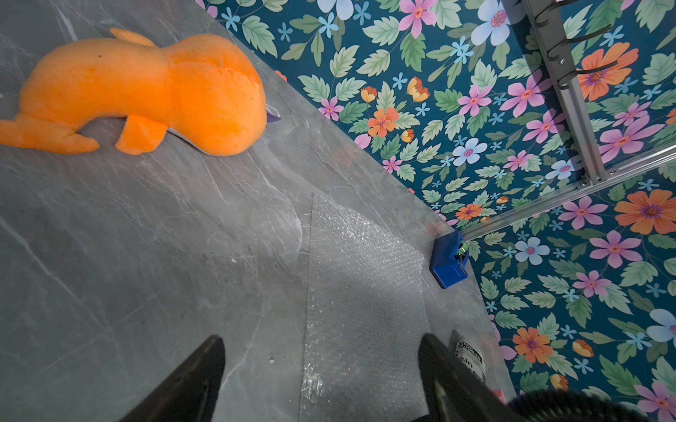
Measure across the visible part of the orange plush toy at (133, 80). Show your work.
Physical span: about 12.1 cm
Opposite edges: (132, 154), (134, 32)
Apparent span = sqrt((134 - 132)^2 + (154 - 32)^2) = 122 px
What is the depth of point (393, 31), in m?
0.467
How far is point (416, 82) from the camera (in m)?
0.534
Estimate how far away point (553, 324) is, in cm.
65.5
